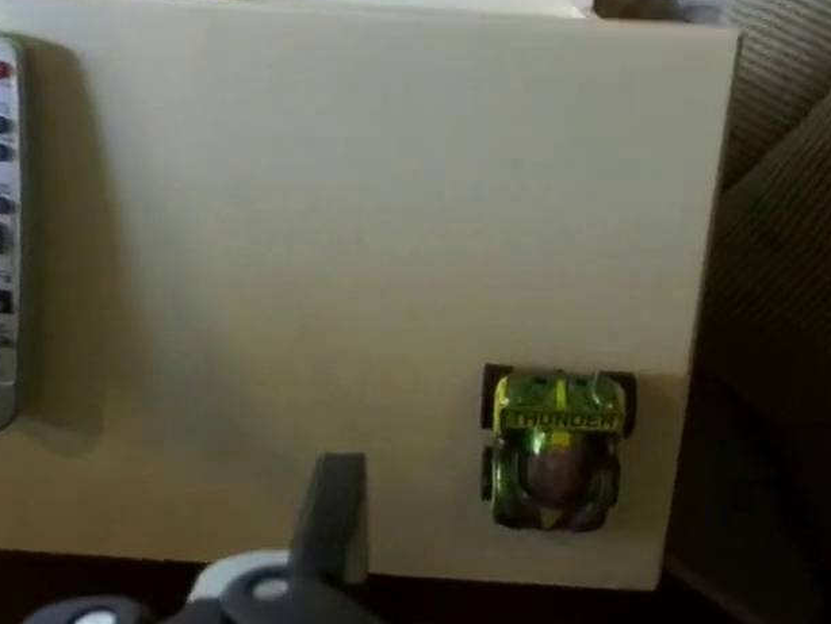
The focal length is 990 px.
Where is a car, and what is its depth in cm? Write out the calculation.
Location: (556, 413)
Edge pixels: (551, 529), (561, 370)
Apparent span = √((561 - 551)² + (529 - 370)²) = 159 px
Physical span ≈ 7.3 cm
Distance = focal length · physical span / apparent span = 990 · 7.3 / 159 = 45.5 cm
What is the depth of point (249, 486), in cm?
47.4
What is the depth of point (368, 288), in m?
0.430
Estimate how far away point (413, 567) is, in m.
0.488
